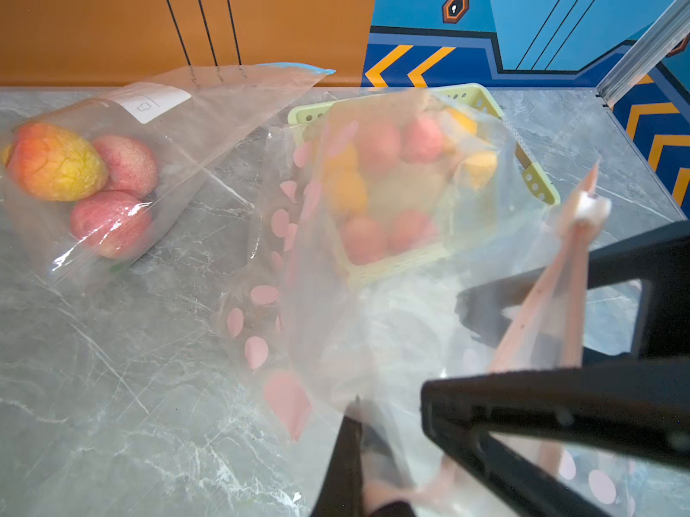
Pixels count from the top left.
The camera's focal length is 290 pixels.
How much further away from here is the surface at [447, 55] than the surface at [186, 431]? 22.1 cm
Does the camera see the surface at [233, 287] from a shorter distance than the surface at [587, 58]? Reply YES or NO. YES
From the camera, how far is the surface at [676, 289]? 8.5 cm
